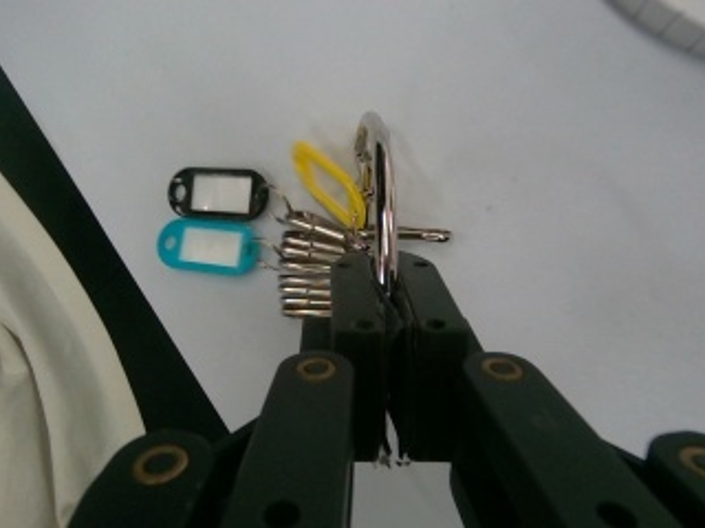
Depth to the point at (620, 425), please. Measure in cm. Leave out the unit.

16.7

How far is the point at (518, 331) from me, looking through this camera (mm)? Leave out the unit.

174

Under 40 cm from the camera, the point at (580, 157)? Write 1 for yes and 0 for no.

1

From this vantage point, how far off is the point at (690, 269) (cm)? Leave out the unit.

16.0

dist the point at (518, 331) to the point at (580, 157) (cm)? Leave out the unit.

6.4

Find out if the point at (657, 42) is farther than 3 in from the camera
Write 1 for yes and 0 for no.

1

